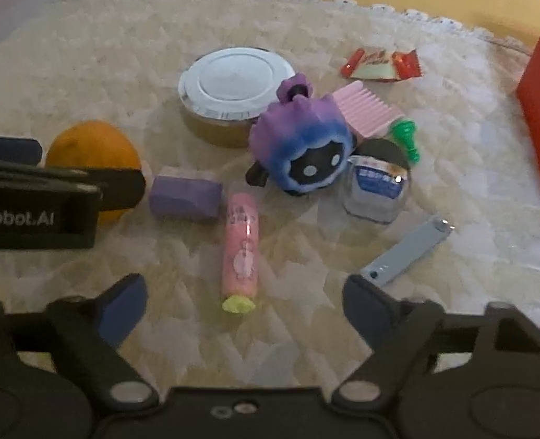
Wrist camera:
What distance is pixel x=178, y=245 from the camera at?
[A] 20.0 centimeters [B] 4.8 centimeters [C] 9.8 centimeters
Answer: [A] 20.0 centimeters
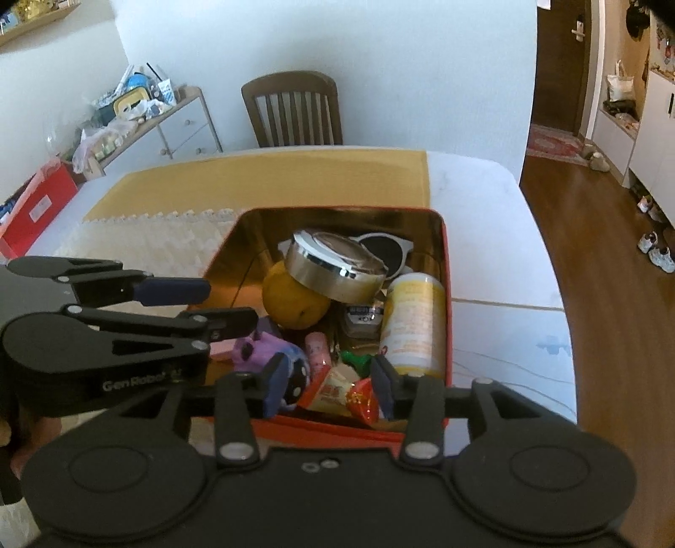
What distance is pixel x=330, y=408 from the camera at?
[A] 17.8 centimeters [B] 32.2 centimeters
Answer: [A] 17.8 centimeters
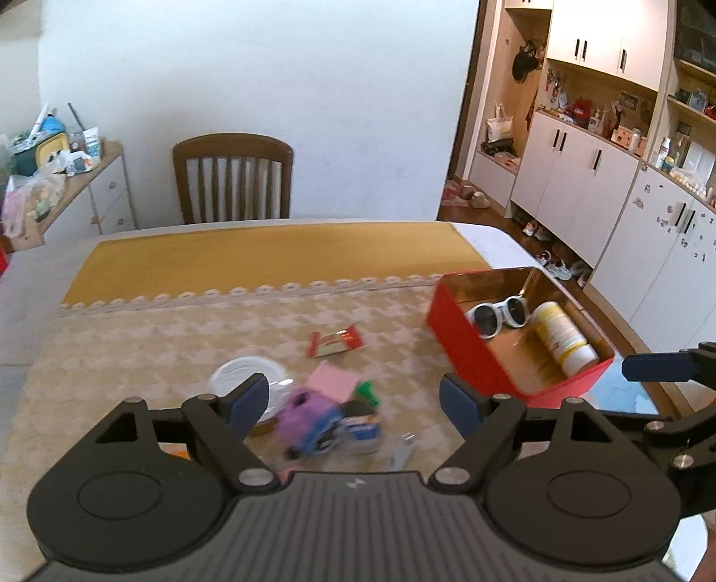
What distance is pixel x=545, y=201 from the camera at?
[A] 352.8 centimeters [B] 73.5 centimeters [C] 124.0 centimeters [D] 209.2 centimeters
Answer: [D] 209.2 centimeters
